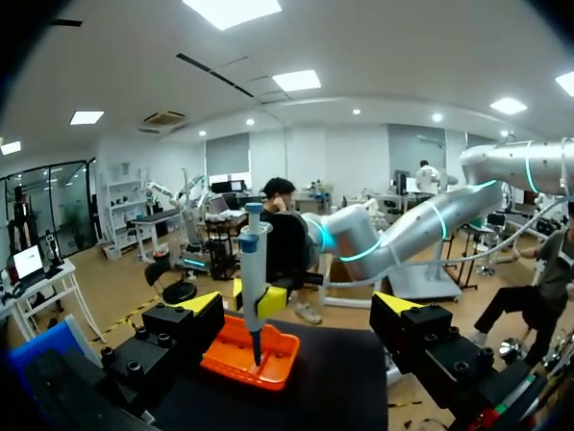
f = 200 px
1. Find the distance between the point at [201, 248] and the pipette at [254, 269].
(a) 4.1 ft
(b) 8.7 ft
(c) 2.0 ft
(b)
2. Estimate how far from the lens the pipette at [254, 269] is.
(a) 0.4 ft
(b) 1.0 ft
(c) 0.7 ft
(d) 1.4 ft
(c)
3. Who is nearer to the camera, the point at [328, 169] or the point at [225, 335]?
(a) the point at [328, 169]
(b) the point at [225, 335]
(b)
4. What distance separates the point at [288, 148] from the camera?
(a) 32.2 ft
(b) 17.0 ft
(b)
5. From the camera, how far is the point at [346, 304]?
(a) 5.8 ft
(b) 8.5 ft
(a)
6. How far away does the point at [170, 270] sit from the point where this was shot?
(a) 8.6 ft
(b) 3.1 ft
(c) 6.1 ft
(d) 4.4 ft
(a)
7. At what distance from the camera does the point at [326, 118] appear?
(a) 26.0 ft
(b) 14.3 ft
(b)
